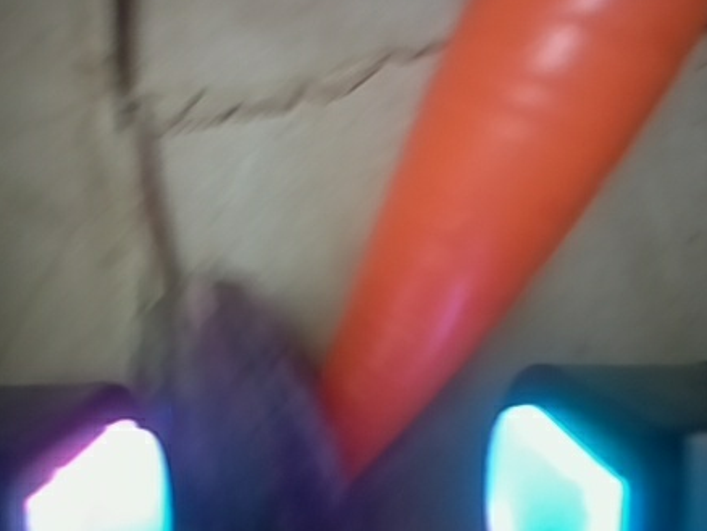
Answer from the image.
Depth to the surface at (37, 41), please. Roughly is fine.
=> Approx. 8 centimeters
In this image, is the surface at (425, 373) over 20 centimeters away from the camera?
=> Nope
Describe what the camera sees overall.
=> A shiny orange-red object that narrows toward its lower end lies across a pale beige surface with dark, uneven lines in it. A blurry dark purple object sits beside its lower end. Two dark gripper fingers with bright white and cyan patches show at the bottom corners.
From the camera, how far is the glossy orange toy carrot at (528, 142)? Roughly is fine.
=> Approx. 7 centimeters
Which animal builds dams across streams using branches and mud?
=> Beavers build dams across streams using branches and mud.
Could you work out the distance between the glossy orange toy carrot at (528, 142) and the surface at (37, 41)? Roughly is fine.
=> Approx. 7 centimeters
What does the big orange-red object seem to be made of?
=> It looks like smooth, shiny plastic, though the blur makes it hard to be certain.
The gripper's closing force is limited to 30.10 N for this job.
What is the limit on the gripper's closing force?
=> 30.10 N
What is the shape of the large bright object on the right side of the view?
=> Long and tapered, like a cone
